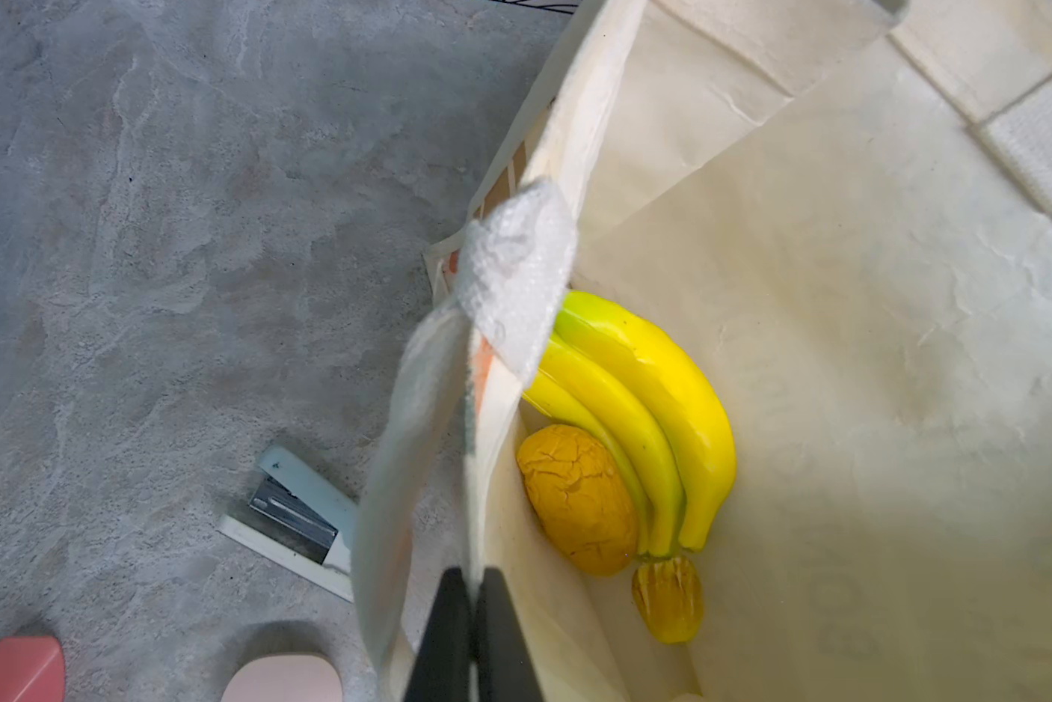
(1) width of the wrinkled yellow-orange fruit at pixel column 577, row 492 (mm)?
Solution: 55 mm
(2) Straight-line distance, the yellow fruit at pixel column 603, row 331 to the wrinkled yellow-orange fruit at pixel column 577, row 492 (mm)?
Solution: 94 mm
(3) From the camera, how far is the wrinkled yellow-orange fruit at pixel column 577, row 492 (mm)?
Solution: 304 mm
